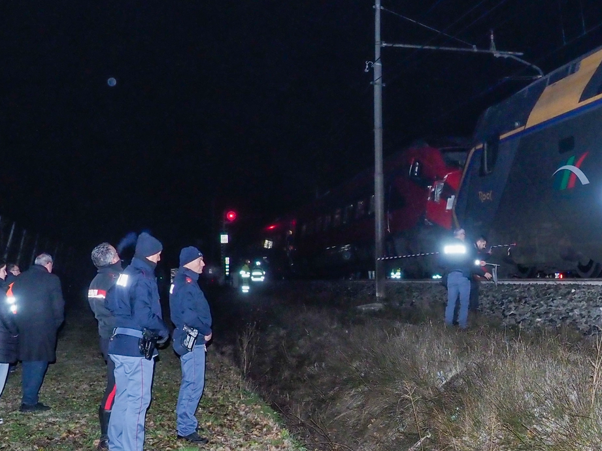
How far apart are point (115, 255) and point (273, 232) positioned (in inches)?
1413

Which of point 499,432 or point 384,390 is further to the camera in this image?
point 384,390

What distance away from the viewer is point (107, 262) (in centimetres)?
705

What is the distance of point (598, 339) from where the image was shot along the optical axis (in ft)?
25.8

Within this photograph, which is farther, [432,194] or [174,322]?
[432,194]

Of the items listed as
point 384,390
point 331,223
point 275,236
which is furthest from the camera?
point 275,236

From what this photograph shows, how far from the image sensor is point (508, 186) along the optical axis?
14.7 metres

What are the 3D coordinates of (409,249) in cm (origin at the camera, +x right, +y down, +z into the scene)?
(317, 70, 2203)

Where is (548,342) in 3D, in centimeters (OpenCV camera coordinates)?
(257, 121, 785)

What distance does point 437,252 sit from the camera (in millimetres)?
19086

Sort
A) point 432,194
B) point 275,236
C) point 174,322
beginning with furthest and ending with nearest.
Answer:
point 275,236
point 432,194
point 174,322

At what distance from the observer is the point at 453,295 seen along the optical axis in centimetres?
1105

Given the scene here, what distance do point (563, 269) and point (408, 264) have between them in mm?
8887

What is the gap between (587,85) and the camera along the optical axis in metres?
12.1

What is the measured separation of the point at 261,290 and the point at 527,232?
13.5 metres

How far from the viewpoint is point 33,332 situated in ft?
26.6

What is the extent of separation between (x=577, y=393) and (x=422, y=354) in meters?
2.79

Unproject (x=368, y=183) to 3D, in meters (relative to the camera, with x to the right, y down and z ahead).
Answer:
(2.34, -1.44, 25.94)

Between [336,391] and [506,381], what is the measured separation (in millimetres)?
3113

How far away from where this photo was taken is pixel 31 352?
8124mm

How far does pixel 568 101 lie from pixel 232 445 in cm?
854

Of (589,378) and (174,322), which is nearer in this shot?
(589,378)

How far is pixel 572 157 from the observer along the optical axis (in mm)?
12259
